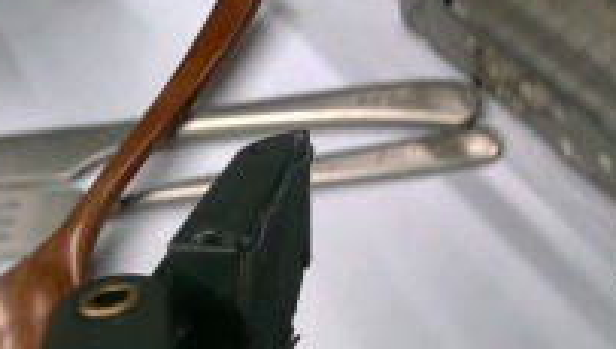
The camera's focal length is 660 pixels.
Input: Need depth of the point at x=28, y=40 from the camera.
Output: 28.5 centimetres from the camera.
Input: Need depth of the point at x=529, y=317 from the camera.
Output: 16.9 centimetres from the camera.
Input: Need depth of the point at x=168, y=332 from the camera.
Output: 6.5 centimetres from the camera.
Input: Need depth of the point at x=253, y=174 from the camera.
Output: 8.5 centimetres from the camera.
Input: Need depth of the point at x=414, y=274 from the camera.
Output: 18.5 centimetres from the camera.
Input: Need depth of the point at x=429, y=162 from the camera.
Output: 20.0 centimetres from the camera.
